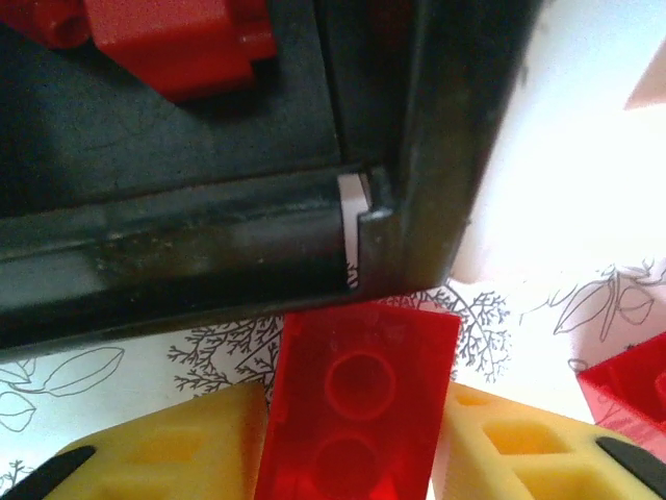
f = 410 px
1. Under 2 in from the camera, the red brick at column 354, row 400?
no
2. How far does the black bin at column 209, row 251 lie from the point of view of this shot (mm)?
52 mm
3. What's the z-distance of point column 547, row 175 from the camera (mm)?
95 mm
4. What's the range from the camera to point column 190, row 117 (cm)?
8.3 cm
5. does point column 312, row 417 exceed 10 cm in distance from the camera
no
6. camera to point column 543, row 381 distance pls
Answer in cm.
10.1 cm
